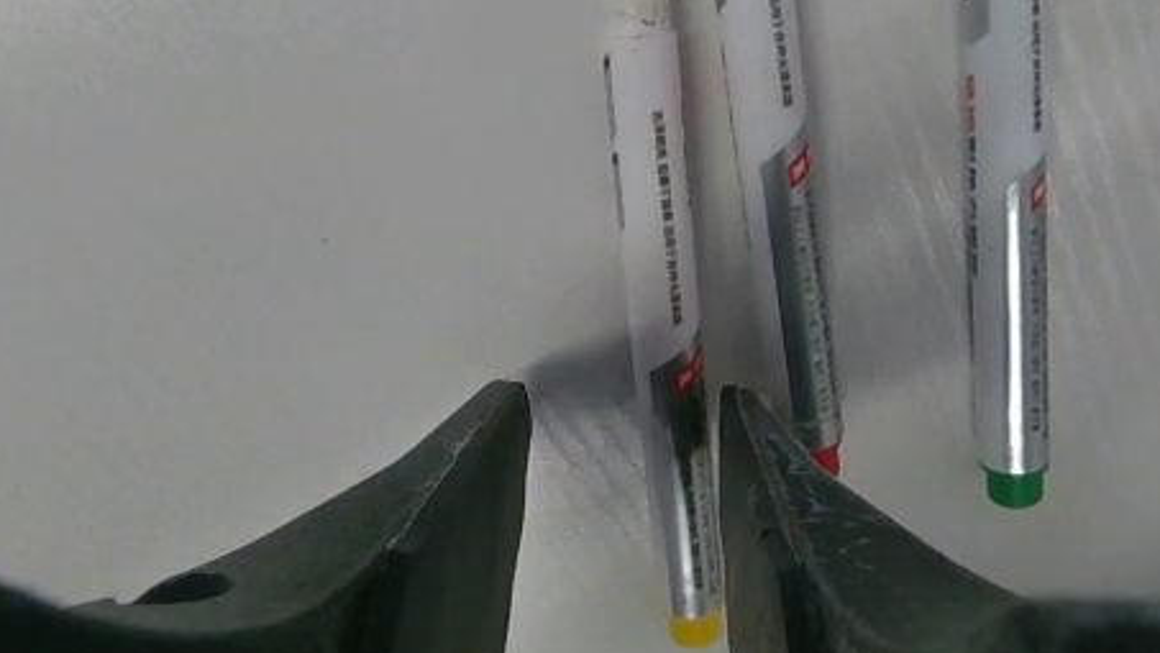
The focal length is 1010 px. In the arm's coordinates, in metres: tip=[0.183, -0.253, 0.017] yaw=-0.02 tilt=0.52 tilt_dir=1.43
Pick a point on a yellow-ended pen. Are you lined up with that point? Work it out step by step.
Yellow-ended pen: at (646, 149)
Going straight down, the gripper lands at: (670, 412)
Offset right in the image ~ -0.003 m
Offset up in the image ~ 0.039 m
Image right, in the arm's axes = (cos(yaw), sin(yaw)) = (cos(-0.02), sin(-0.02)) = (1.000, -0.020)
Image up, in the arm's axes = (-sin(yaw), cos(yaw)) = (0.020, 1.000)
Move = offset right * image right + offset up * image up = -0.003 * (1.000, -0.020) + 0.039 * (0.020, 1.000) = (-0.002, 0.039) m
New position = tip + move = (0.183, -0.253) + (-0.002, 0.039) = (0.181, -0.214) m
Length of the move = sqrt((-0.002)**2 + 0.039**2) = 0.039 m
Lined up (within 0.02 m)? 0.039 >= 0.02, so no
